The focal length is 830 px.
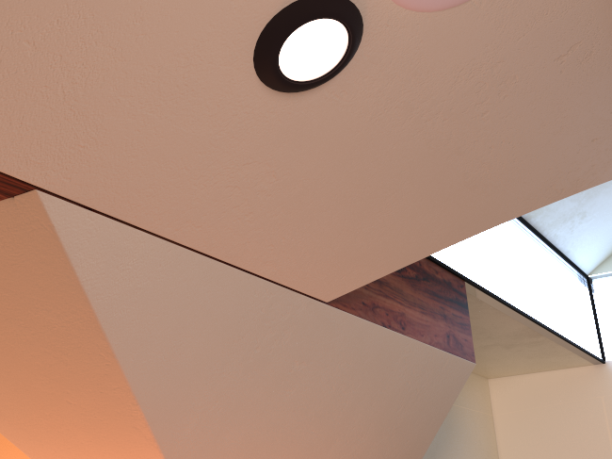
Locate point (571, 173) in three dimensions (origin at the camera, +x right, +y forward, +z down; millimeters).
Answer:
(807, 2560, -168)

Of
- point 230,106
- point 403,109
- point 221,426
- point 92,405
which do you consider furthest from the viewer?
point 221,426

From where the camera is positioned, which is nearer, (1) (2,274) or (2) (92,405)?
(1) (2,274)

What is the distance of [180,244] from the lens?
1.92 metres

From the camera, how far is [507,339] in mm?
4680

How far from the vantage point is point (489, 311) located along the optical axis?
4.06 meters

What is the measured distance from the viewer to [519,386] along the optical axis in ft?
18.8

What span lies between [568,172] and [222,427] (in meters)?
1.28

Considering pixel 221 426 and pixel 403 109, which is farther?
pixel 221 426

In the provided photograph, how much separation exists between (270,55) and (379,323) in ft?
4.36

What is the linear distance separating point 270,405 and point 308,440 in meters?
0.31

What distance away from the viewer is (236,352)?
7.30 ft

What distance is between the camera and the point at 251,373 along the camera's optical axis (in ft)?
7.58

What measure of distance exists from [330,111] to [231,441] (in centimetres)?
105

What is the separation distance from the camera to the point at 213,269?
202cm

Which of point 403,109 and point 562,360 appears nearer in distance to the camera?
point 403,109

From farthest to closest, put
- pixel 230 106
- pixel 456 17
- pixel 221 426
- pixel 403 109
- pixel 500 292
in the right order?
pixel 500 292 > pixel 221 426 > pixel 403 109 > pixel 456 17 > pixel 230 106

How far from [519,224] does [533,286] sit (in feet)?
1.14

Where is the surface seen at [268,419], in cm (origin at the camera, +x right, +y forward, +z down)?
(-11, 247, 57)

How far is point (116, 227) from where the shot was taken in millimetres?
1755

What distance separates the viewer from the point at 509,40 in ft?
6.34

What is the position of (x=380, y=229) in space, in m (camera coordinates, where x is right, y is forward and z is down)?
(0.20, 2.29, 0.00)

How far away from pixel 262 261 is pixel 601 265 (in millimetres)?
4169
